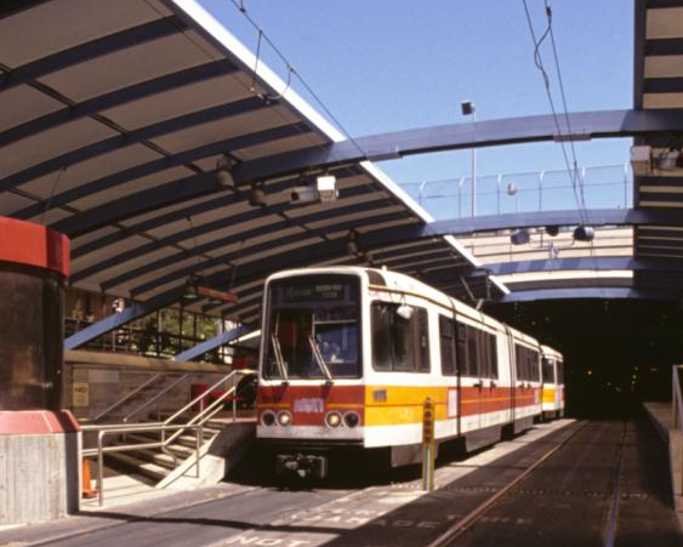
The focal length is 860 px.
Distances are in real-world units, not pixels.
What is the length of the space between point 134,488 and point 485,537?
21.2ft

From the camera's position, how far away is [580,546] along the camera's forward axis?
27.3ft

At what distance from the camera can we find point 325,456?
12.3m

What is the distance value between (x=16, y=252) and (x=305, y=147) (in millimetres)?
8382

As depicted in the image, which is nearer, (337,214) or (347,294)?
(347,294)

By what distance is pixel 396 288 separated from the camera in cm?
1278

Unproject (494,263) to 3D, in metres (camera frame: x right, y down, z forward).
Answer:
(5.44, -0.34, 30.74)

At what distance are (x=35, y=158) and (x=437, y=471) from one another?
9.32 m

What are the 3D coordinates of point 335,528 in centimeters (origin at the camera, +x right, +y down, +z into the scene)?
(-7, 274, 917)

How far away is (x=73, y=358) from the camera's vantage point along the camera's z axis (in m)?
20.2

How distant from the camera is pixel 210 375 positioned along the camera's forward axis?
2310cm

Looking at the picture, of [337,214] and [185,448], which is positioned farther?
[337,214]

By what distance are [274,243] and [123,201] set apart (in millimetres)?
6993

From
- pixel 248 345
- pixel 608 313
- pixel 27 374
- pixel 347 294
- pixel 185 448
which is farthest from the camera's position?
pixel 608 313

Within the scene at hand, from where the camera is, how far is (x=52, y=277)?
1077 centimetres

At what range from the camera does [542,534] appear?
8916 mm

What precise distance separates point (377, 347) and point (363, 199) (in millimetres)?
9720

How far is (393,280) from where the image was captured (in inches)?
505

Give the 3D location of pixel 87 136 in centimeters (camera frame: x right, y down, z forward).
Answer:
(-456, -247, 1541)

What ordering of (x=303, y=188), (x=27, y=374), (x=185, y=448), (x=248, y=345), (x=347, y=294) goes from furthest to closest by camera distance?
1. (x=248, y=345)
2. (x=303, y=188)
3. (x=185, y=448)
4. (x=347, y=294)
5. (x=27, y=374)

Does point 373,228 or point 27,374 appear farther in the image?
point 373,228

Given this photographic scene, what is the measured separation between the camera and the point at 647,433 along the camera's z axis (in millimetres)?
28333

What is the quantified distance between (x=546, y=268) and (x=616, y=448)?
30.5 feet
